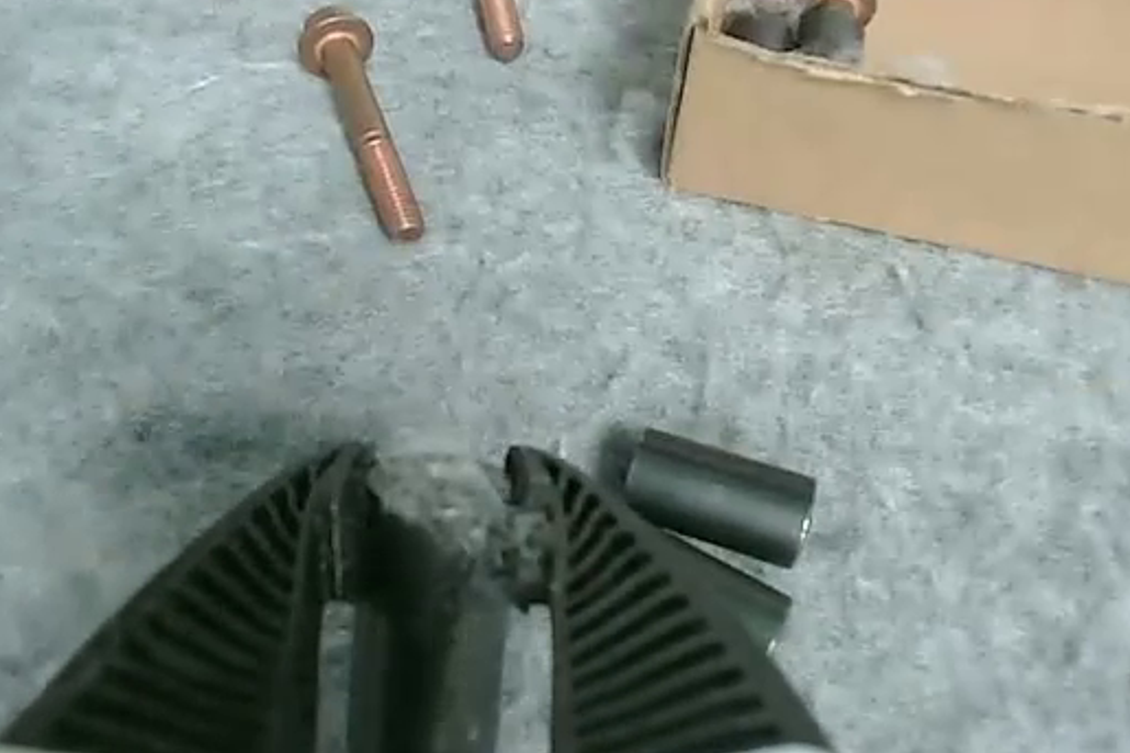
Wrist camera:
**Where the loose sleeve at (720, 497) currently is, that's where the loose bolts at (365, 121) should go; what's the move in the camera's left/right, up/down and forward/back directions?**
right: 7.3 cm, then down: 7.9 cm, then back: 6.6 cm

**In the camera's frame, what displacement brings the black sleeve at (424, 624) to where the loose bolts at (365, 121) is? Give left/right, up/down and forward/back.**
left: 2.4 cm, then up: 7.7 cm, then forward: 14.0 cm

